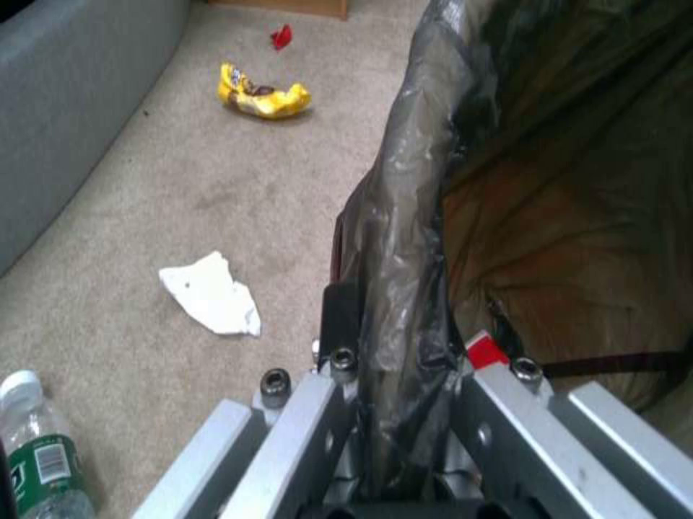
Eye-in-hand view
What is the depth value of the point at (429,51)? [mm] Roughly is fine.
about 116 millimetres

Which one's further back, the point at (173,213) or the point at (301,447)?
the point at (173,213)

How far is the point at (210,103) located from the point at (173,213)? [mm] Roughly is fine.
about 257 millimetres

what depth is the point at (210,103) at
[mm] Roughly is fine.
about 729 millimetres

